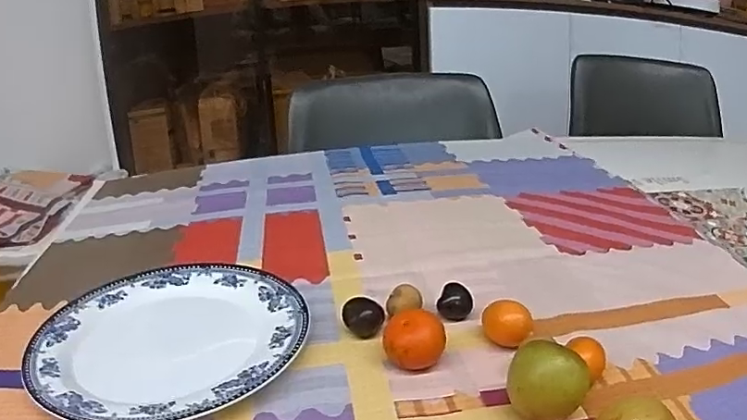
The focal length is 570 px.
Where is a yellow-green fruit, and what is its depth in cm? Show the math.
Location: (544, 376)
Endpoints: (524, 417), (566, 347)
Span in pixels = sqrt((566 - 524)^2 + (417 - 347)^2) = 82 px
Real span ≈ 4.6 cm
Distance from the camera = focal length * real span / span in pixels = 570 * 4.6 / 82 = 32.0 cm
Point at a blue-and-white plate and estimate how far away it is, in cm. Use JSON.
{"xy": [174, 342], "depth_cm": 41.2}
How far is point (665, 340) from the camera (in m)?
0.375
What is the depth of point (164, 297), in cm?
47.0
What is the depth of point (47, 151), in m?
1.688
